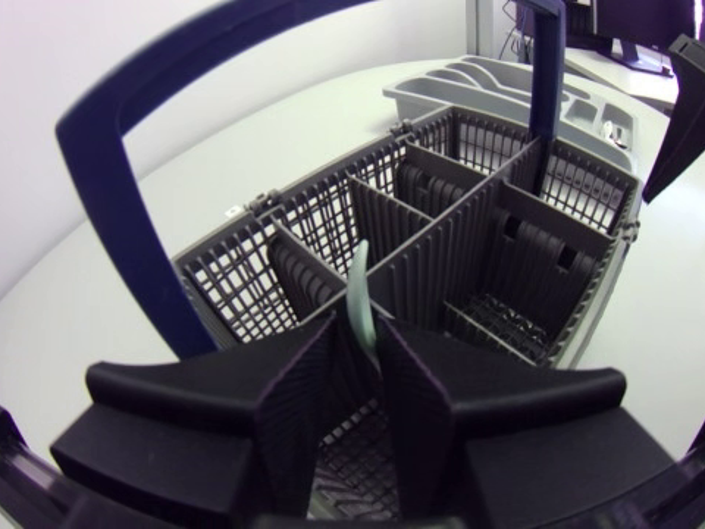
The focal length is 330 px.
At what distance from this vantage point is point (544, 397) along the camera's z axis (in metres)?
0.037

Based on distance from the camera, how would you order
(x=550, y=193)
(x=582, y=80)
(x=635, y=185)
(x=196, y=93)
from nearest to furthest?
(x=635, y=185) < (x=550, y=193) < (x=196, y=93) < (x=582, y=80)

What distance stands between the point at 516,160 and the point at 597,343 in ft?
0.507

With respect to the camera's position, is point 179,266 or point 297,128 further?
point 297,128

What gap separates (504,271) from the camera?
188mm

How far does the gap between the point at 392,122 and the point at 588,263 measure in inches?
15.74

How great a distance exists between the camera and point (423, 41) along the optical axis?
0.881 meters

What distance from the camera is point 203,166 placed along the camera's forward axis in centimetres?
46.3

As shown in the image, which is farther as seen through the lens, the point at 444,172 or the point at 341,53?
the point at 341,53

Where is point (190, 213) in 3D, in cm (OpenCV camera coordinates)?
(-20.5, -6.1, 38.1)

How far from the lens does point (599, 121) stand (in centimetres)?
35.1

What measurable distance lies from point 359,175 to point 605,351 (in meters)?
0.221

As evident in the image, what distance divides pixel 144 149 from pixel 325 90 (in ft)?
1.245

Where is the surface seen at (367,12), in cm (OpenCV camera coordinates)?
(3.8, -64.4, 67.7)

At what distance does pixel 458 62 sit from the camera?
50.4 cm

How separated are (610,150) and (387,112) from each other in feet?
1.143

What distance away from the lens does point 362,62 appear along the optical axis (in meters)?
0.753

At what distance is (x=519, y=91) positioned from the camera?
1.531ft

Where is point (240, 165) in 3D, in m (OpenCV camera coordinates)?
(-0.162, -0.140, 0.444)

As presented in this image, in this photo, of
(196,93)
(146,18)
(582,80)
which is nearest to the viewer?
(146,18)

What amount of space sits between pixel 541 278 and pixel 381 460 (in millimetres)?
137

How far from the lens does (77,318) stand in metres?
0.284

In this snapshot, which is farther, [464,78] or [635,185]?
[464,78]
